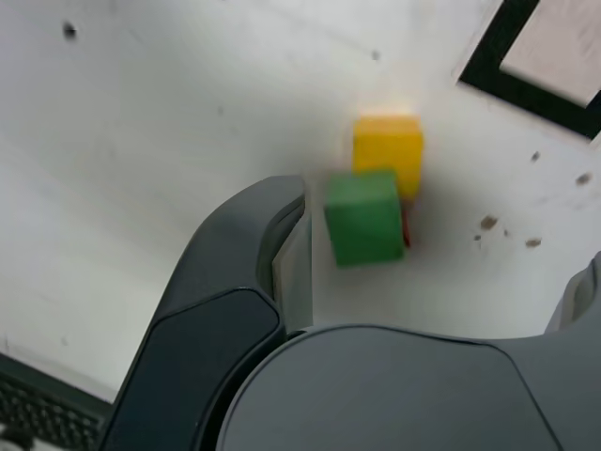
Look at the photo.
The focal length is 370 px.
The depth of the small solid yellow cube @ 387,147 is 23.0 cm.
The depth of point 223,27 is 22.8 cm.
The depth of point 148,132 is 26.9 cm.
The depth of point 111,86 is 25.6 cm.
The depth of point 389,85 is 23.3 cm.
